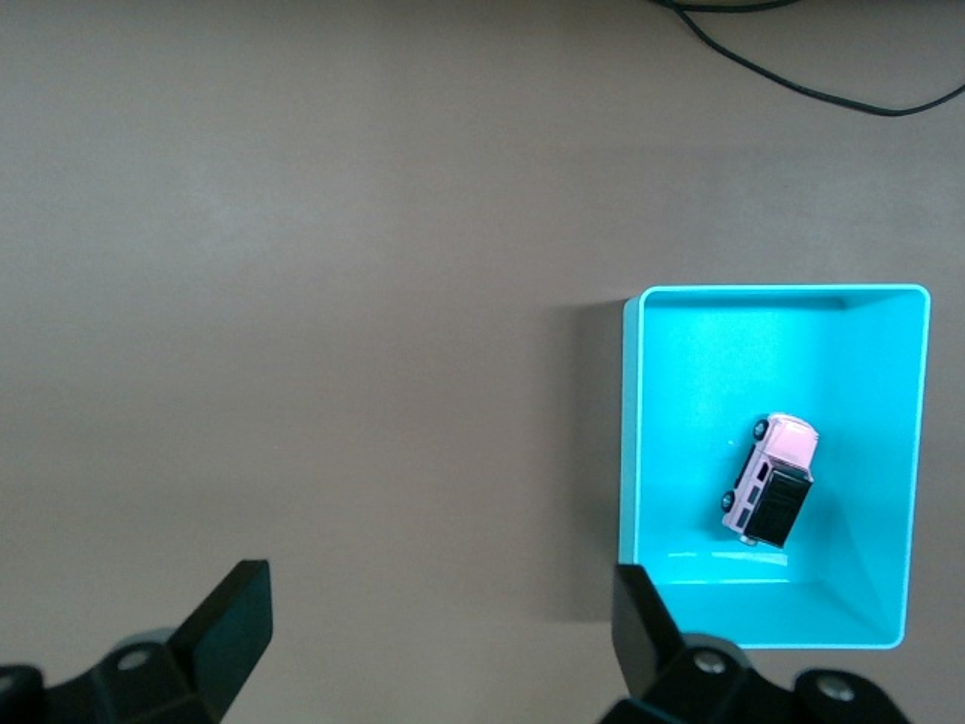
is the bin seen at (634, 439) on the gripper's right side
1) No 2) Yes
2) Yes
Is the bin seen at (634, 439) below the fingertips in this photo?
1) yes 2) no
2) no
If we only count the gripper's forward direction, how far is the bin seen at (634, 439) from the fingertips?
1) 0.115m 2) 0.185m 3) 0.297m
3) 0.297m
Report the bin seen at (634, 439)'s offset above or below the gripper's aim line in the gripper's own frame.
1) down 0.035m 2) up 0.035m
1) down 0.035m
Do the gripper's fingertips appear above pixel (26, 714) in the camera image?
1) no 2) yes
2) yes
